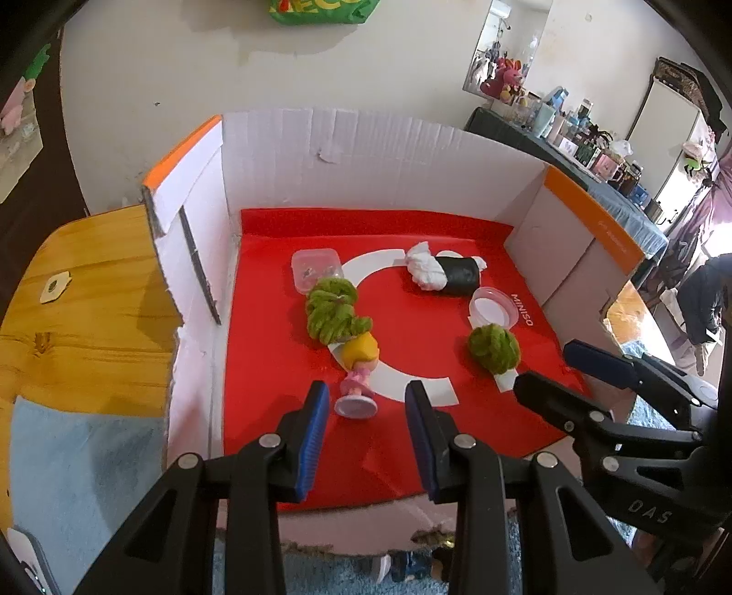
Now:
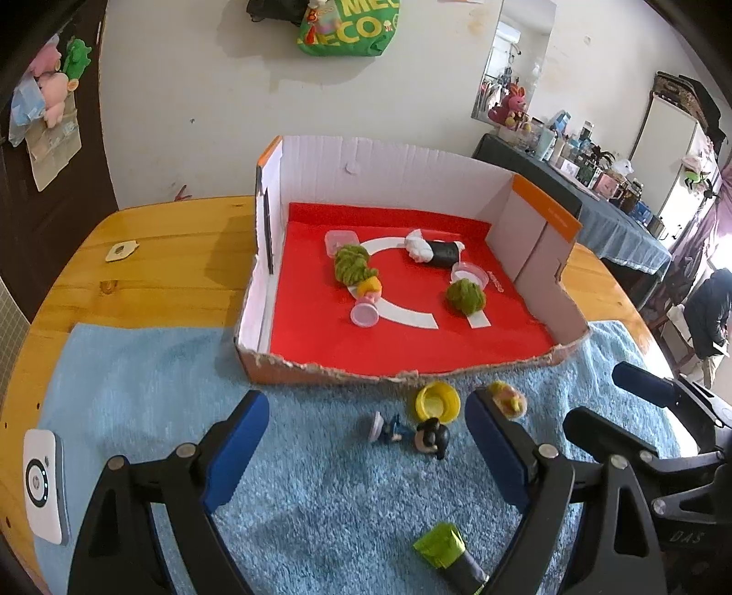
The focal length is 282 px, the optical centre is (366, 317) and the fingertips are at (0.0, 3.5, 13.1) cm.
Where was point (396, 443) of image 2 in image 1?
[409, 582]
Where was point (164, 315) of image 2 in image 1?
[97, 391]
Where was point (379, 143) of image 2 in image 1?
[368, 115]
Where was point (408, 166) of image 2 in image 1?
[410, 150]
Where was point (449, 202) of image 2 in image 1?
[462, 199]
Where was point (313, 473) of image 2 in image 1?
out of view
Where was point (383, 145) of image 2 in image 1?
[374, 118]
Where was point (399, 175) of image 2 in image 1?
[397, 162]
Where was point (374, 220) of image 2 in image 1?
[361, 227]
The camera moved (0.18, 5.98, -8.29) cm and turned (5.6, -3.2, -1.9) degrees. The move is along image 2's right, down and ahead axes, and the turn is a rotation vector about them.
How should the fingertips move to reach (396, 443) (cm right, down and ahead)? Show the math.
Match in image 1: (409, 582)
Lens distortion: too large to triangulate
Estimated depth ≈ 16.9 cm
Right of the camera ≈ 1.9 cm
Down from the camera ≈ 8.1 cm
From the fingertips = (right, down, depth) − fingertips = (1.9, 8.1, 16.9) − (0.0, 3.5, 13.1) = (1.9, 4.6, 3.8) cm
Would the fingertips close on that exact spot? no
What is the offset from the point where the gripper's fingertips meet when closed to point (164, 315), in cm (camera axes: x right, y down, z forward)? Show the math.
Match in image 1: (97, 391)
Lens distortion: too large to triangulate
Estimated depth ≈ 20.7 cm
Right of the camera ≈ -18.3 cm
Down from the camera ≈ -0.2 cm
From the fingertips = (right, down, depth) − fingertips = (-18.3, -0.2, 20.7) − (0.0, 3.5, 13.1) = (-18.3, -3.7, 7.6) cm
Would the fingertips close on that exact spot? no
